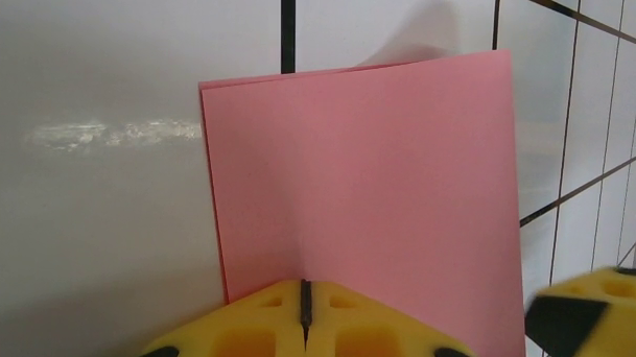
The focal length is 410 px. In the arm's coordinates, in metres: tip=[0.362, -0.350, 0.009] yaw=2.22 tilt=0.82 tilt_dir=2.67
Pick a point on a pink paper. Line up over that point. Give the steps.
Pink paper: pixel (366, 180)
Spot straight below the gripper: (297, 296)
Error right in the image ≈ 0.022 m
Error up in the image ≈ 0.025 m
Image right, in the arm's axes = (cos(yaw), sin(yaw)) = (cos(2.22), sin(2.22)) = (-0.605, 0.797)
Image up, in the arm's axes = (-sin(yaw), cos(yaw)) = (-0.797, -0.605)
Move = error right × image right + error up × image up = 0.022 × (-0.605, 0.797) + 0.025 × (-0.797, -0.605) = (-0.033, 0.002) m
New position = tip + move = (0.362, -0.350) + (-0.033, 0.002) = (0.329, -0.348) m
Distance to move = √((-0.033)² + 0.002²) = 0.033 m
Already lined up (within 0.02 m)? 0.033 ≥ 0.02, so no
